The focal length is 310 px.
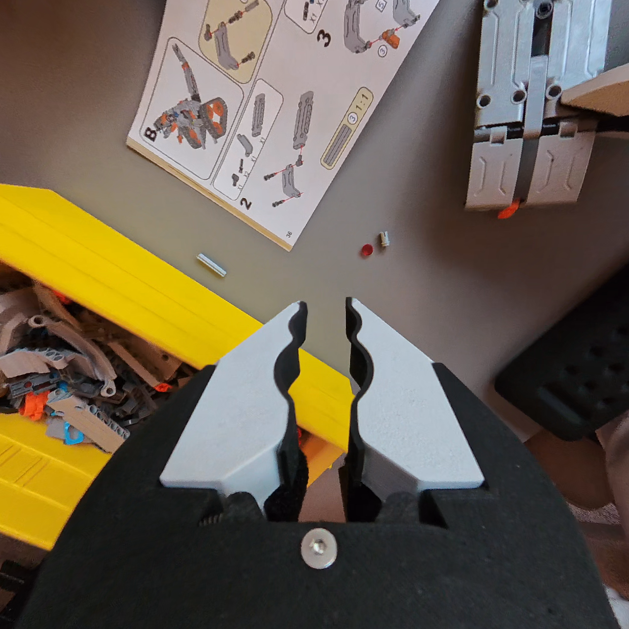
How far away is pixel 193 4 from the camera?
181 mm

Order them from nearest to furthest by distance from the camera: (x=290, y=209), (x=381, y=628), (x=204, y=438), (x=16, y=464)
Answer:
(x=381, y=628), (x=204, y=438), (x=290, y=209), (x=16, y=464)

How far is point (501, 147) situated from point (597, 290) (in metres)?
0.143

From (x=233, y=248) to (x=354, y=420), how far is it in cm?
19.1

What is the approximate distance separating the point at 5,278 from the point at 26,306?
0.89 inches

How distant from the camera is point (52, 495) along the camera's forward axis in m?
0.248

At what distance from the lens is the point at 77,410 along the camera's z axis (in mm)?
248

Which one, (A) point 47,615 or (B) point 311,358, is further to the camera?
(B) point 311,358

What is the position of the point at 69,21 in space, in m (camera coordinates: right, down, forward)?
(-0.138, -0.166, 0.195)

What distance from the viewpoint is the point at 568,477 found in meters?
0.312

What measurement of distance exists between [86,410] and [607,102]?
373 mm

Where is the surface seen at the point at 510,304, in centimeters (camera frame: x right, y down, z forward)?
(15.2, -0.7, 23.4)

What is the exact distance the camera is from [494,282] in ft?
0.752

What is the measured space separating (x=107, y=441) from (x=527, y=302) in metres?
0.365

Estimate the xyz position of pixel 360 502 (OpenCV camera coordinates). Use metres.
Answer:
(0.043, 0.173, 0.274)

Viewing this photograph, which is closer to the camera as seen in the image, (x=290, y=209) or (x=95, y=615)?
(x=95, y=615)

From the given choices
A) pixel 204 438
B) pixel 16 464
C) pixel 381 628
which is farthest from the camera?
pixel 16 464

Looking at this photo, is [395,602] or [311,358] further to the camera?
[311,358]

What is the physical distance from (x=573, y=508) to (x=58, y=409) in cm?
52.0

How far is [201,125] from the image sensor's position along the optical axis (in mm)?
207

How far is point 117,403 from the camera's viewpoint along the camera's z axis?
10.41 inches

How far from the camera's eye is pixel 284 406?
0.080m

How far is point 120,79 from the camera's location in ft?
0.667
